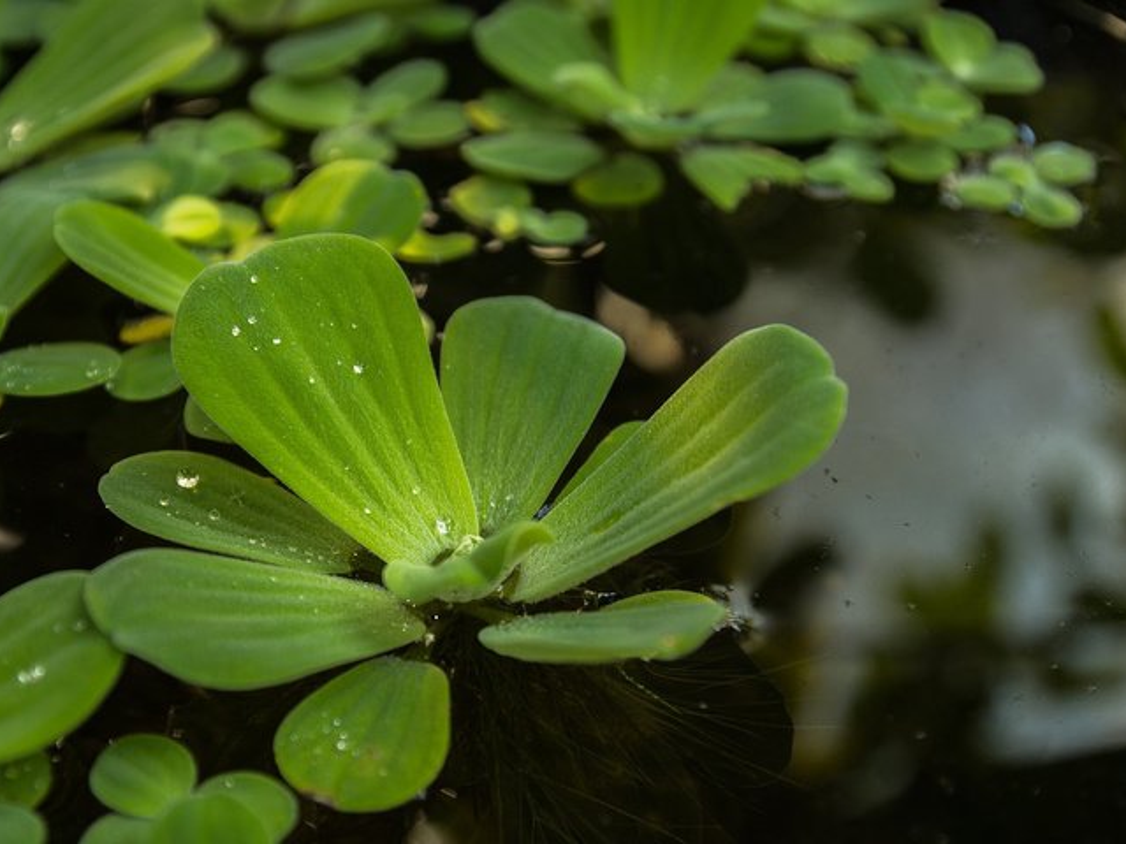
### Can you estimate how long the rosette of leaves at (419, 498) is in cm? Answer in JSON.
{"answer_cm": 11.6}

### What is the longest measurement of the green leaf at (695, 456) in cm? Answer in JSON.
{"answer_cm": 5.7}

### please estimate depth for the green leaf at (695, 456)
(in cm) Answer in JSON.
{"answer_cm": 32.8}

